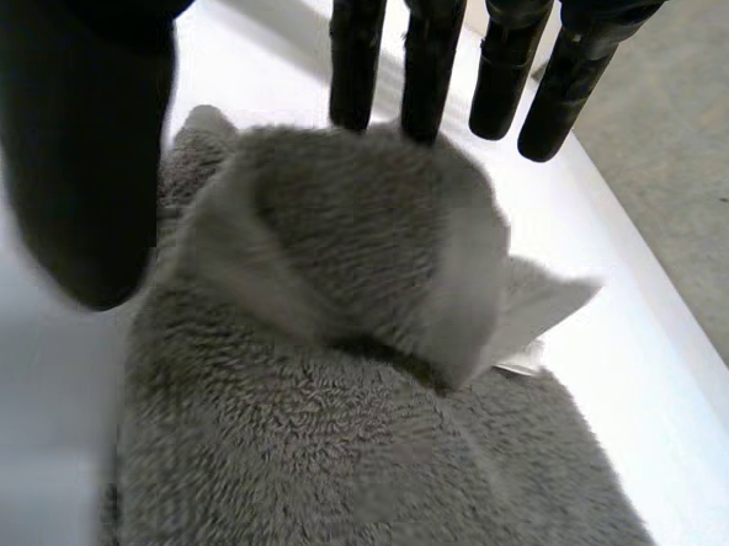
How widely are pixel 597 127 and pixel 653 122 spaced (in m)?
0.078

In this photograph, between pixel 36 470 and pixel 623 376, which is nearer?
pixel 36 470

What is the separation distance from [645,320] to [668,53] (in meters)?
0.429

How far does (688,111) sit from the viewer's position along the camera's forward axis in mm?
653

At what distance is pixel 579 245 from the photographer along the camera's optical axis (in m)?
0.505

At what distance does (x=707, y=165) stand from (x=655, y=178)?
0.197 ft

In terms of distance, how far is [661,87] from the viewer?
68.4cm

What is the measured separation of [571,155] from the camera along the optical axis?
680 mm

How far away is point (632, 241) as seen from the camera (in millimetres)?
623

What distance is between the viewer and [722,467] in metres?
0.411

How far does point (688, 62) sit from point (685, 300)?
327 millimetres

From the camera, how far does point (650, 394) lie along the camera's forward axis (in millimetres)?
409

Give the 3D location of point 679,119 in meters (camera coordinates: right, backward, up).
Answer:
(0.426, -0.661, 0.208)

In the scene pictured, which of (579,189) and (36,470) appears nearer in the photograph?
(36,470)

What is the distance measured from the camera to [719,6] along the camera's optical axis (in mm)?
645

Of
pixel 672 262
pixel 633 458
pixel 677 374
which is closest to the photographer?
pixel 633 458

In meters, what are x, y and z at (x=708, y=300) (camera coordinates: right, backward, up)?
(0.423, -0.605, -0.034)

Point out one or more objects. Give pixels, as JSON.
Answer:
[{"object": "grey towel", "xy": [354, 439]}]
